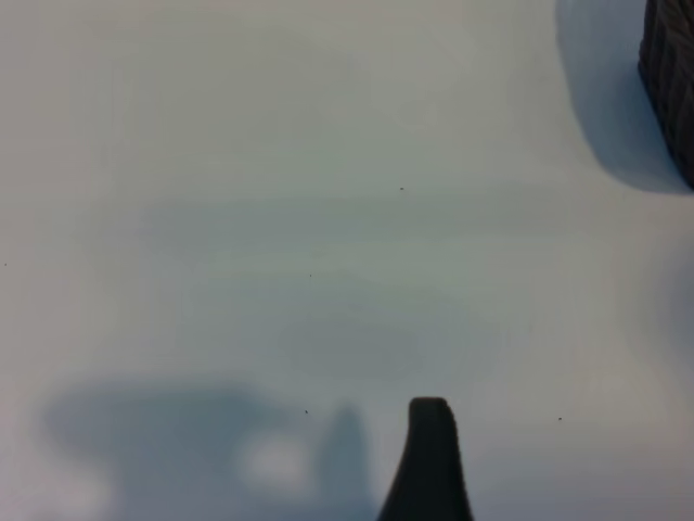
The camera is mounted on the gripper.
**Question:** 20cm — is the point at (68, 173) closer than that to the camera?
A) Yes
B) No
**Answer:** B) No

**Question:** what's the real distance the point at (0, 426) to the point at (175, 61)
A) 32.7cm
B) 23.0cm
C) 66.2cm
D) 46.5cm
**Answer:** B) 23.0cm

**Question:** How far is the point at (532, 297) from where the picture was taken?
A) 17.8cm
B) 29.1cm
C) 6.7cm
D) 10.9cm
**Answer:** B) 29.1cm

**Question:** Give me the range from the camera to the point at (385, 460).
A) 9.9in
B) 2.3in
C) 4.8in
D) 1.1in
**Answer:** A) 9.9in

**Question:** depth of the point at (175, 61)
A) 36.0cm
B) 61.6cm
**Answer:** A) 36.0cm

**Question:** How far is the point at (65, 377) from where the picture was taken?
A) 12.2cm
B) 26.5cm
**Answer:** B) 26.5cm

